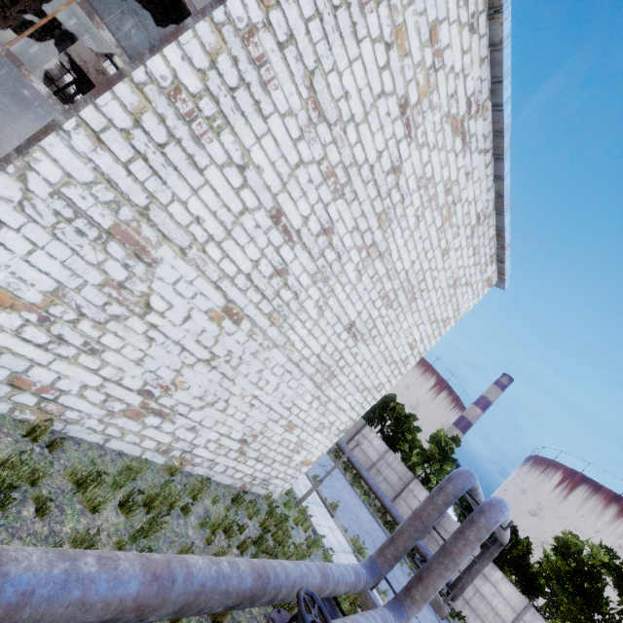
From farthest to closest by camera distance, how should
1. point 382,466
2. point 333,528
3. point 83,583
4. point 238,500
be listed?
point 382,466 → point 333,528 → point 238,500 → point 83,583

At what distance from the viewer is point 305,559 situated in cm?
846

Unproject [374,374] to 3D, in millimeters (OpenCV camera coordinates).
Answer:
(2014, 2014, 9992)

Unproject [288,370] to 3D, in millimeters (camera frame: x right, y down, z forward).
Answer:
(-569, 1465, 7750)

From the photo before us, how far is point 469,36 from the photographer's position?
6027 mm

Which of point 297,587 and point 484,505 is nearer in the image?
point 297,587

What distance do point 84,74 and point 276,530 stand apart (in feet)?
38.2

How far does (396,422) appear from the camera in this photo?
30.5m

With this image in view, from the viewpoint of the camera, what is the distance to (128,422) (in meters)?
6.02

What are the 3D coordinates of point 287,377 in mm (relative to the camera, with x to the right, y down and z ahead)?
(-601, 1655, 7848)

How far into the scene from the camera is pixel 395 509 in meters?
21.9

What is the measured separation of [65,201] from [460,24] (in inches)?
289

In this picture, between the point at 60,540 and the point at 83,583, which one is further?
the point at 60,540

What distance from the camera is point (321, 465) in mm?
19219

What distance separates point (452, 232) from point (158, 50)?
7.60 metres

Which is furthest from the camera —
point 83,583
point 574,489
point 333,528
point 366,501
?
point 574,489

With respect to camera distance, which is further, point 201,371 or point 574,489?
point 574,489

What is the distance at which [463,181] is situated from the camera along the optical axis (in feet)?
26.0

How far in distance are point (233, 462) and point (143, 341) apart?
15.1 ft

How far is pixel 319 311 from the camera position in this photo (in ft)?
24.1

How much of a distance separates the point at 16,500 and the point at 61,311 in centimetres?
251

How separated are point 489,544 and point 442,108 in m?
20.4

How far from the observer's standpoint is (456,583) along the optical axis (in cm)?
1636
